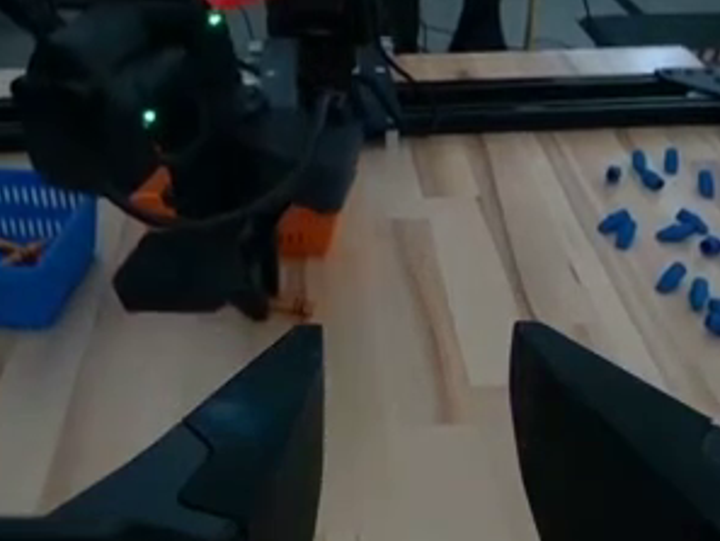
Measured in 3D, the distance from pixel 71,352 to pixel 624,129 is 20 inches.
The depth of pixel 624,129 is 28 inches.
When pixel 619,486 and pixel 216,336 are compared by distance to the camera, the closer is pixel 619,486.
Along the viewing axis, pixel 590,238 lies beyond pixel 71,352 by 4 inches.
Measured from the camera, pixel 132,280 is 16 inches away.
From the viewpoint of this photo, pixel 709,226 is 23 inches away.
